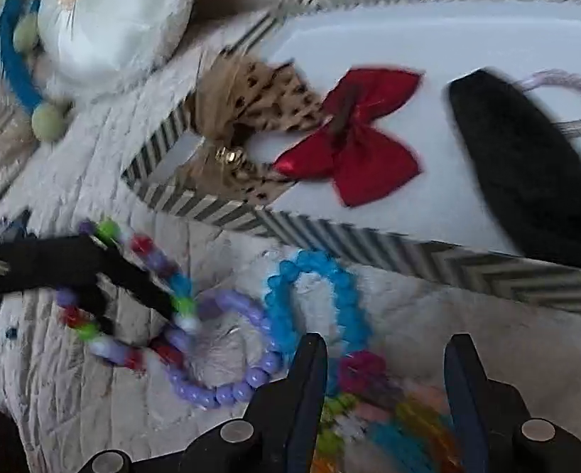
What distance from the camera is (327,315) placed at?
19.6 centimetres

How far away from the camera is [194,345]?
223 mm

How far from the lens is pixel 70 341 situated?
281 millimetres

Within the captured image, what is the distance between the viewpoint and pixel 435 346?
16.3 centimetres

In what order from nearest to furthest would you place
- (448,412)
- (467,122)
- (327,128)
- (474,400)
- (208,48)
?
1. (474,400)
2. (448,412)
3. (467,122)
4. (327,128)
5. (208,48)

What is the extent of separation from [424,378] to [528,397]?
0.041 meters

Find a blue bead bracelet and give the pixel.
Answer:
(315, 294)

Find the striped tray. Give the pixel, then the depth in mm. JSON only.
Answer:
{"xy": [417, 248], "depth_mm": 156}

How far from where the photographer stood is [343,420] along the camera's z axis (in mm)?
153

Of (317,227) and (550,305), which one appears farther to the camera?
(317,227)

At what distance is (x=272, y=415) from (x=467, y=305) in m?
0.109

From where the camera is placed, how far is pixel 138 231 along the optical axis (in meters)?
0.322

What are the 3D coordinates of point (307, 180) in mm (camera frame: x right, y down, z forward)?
(10, -32, 254)

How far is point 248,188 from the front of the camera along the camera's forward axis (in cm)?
26.9

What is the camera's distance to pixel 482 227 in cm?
18.2

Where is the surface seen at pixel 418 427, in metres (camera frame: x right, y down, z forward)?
(0.042, 0.067, 0.138)

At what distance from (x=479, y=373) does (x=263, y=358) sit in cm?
11.4

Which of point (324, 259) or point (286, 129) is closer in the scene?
point (324, 259)

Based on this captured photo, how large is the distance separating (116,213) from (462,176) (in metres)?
0.284
